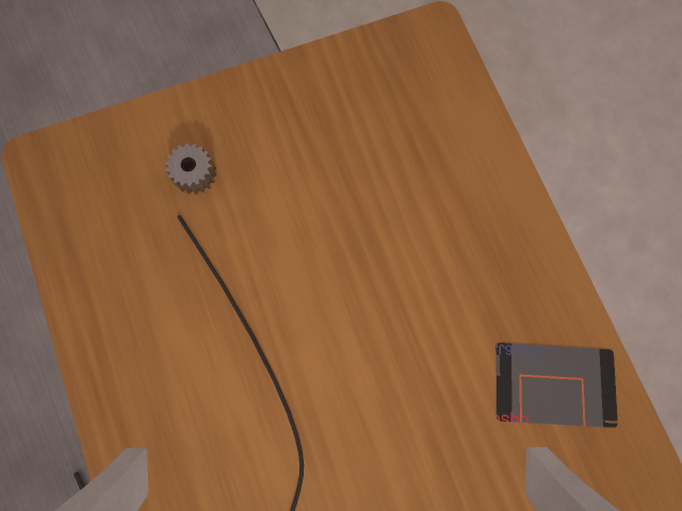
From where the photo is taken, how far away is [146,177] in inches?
14.23

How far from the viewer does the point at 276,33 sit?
1.274 meters

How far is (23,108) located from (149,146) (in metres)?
0.102

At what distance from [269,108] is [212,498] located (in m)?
0.284

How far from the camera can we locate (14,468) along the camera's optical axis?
0.318 m

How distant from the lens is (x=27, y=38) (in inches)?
15.01

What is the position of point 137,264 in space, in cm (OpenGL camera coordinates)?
(-14.7, -0.7, -34.8)

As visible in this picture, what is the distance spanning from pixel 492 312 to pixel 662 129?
122.6 cm

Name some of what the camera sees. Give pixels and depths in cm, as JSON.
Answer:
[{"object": "gear", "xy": [187, 163], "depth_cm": 35.4}, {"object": "card", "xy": [555, 385], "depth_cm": 34.1}]

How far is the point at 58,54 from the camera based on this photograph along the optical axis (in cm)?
37.9

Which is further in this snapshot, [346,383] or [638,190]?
[638,190]

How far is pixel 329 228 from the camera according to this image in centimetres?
35.9

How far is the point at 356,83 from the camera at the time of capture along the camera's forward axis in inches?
15.12

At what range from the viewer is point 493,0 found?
1.321m

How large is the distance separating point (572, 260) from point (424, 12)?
23.4cm

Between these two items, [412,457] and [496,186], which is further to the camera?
[496,186]

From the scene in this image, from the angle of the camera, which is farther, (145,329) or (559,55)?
(559,55)

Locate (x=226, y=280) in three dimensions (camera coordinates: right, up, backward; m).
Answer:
(-0.083, -0.018, -0.348)
